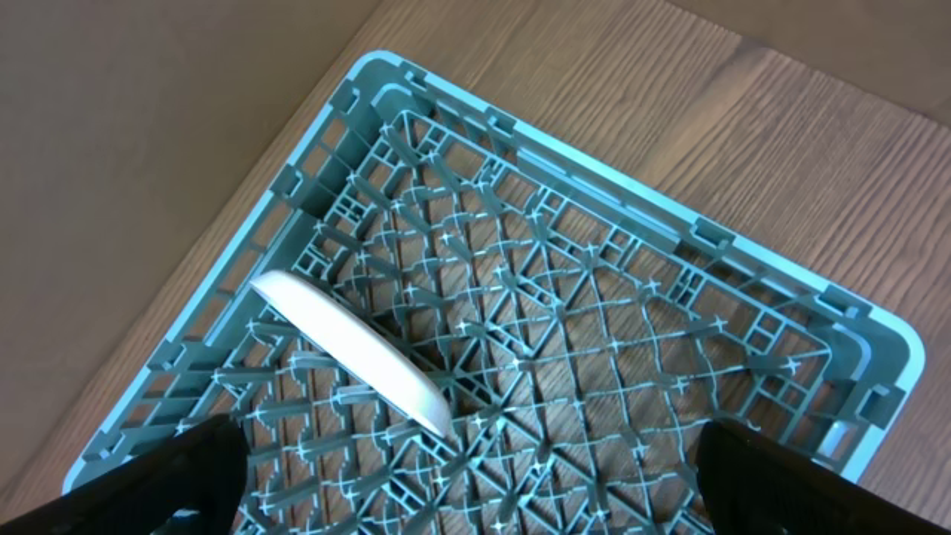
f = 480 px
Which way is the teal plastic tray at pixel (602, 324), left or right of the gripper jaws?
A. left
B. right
B.
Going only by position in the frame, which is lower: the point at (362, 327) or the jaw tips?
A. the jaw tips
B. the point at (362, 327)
A.
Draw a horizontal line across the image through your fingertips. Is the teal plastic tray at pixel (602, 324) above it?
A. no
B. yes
B.
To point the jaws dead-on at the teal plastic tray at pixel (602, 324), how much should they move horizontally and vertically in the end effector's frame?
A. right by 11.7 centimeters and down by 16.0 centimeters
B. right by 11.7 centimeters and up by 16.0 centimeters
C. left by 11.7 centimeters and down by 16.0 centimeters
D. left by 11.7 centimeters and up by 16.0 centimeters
A.
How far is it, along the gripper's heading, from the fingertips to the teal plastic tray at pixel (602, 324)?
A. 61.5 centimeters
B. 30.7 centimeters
B.
